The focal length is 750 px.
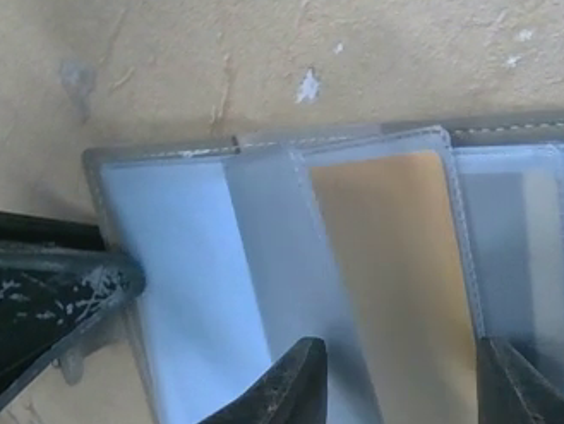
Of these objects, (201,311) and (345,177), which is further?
(201,311)

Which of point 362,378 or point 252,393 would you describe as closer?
point 252,393

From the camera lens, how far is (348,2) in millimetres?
160

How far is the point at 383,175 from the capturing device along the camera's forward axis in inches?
6.20

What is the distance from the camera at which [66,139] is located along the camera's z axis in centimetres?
23.9

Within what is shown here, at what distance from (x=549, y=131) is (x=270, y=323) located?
3.46 inches

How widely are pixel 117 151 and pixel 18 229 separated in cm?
3.4

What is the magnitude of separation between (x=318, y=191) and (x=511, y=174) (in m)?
0.046

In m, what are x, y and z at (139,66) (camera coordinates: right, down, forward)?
(-0.036, -0.038, 0.208)

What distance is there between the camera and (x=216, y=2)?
184mm

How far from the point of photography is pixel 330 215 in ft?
0.551

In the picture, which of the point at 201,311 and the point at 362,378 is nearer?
the point at 362,378

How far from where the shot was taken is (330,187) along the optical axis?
0.167 metres

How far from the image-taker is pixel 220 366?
209 millimetres

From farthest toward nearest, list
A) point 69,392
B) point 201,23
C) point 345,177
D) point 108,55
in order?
point 69,392 > point 108,55 > point 201,23 > point 345,177

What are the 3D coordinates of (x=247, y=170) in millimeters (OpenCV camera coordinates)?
(-8, -10, 184)

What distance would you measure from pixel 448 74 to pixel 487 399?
6.5 cm

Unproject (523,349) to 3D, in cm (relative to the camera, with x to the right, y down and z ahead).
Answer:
(4.9, 2.8, 14.4)

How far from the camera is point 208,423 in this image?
3.91 inches

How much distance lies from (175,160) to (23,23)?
7.1 cm

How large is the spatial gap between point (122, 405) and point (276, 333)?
0.310 feet

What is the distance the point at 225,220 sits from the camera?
192mm

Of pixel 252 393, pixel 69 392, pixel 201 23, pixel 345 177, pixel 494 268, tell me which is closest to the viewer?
pixel 252 393
